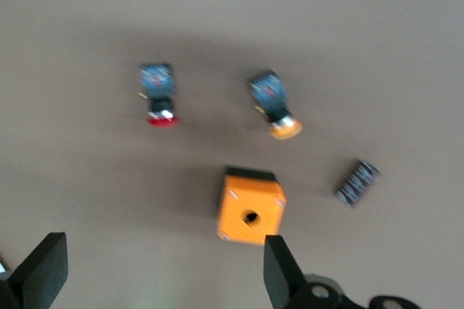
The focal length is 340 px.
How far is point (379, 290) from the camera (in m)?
0.552
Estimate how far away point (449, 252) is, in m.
0.519
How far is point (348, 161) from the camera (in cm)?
47.0
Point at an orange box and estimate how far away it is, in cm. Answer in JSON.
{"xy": [253, 199], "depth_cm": 43.0}
